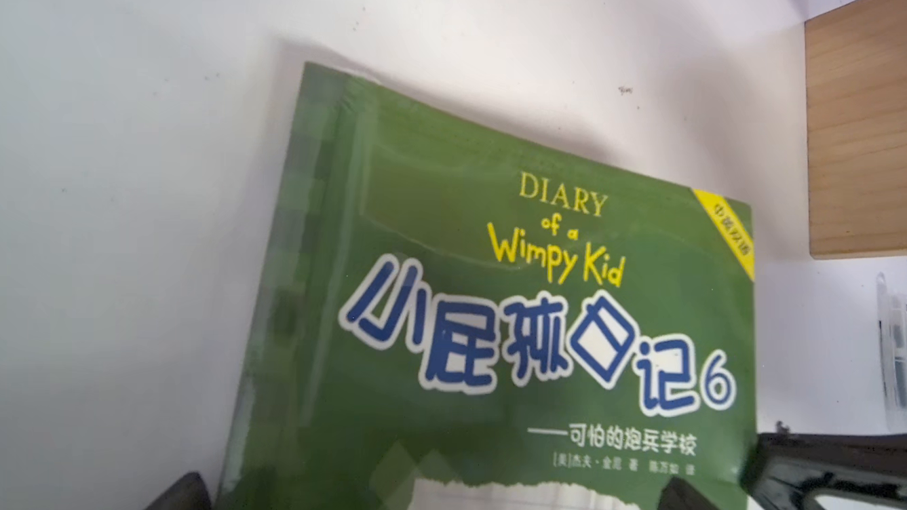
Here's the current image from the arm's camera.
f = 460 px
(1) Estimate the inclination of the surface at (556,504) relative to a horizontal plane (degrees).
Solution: 15 degrees
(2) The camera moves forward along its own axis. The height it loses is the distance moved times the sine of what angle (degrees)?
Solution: 51 degrees
